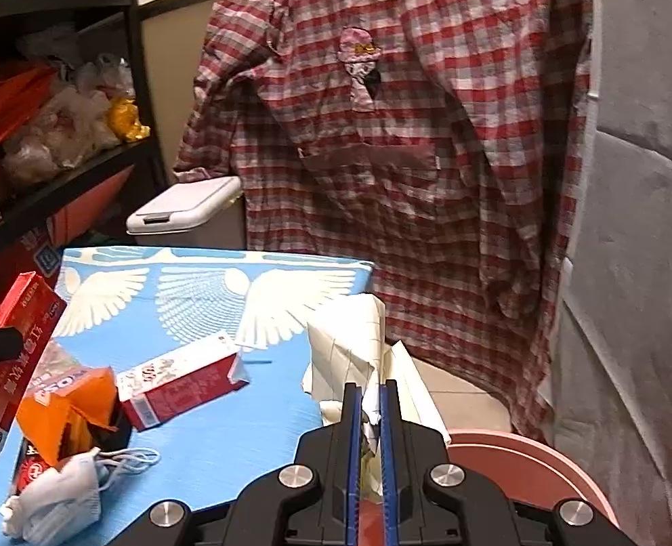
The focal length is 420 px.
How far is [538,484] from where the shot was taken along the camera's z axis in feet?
1.045

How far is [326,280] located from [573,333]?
0.976 feet

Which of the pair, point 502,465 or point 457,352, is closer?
point 502,465

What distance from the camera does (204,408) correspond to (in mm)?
352

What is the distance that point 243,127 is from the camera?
838 mm

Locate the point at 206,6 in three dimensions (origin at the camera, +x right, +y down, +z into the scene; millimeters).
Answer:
(-288, -574, 734)

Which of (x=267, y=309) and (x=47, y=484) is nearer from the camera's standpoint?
(x=47, y=484)

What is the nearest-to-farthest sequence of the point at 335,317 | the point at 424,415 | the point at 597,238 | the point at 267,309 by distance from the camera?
the point at 424,415
the point at 335,317
the point at 597,238
the point at 267,309

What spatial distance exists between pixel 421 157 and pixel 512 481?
475mm

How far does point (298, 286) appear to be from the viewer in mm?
514

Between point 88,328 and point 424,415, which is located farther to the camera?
point 88,328

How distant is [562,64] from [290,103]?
0.512 meters

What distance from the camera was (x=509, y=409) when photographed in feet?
2.257

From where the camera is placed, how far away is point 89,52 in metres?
0.808

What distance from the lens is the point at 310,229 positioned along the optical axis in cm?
92.4

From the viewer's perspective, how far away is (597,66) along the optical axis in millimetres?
314

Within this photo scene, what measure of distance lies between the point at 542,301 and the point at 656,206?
12.28 inches

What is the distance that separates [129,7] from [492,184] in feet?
2.854

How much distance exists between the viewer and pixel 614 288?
0.300 metres

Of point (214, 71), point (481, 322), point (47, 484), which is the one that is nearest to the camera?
point (47, 484)

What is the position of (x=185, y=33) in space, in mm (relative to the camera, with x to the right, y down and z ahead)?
(-342, -531, 771)

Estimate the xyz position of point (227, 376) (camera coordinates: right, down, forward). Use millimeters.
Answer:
(-100, 93, 363)

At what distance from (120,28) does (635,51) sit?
1009 mm
